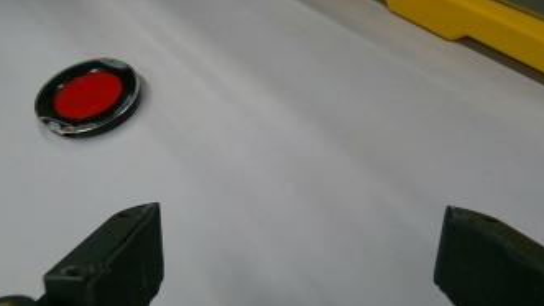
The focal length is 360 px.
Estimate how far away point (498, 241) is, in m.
0.08
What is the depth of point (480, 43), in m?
0.22
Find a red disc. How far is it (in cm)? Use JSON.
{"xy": [89, 94], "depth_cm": 21.4}
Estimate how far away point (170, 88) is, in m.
0.22
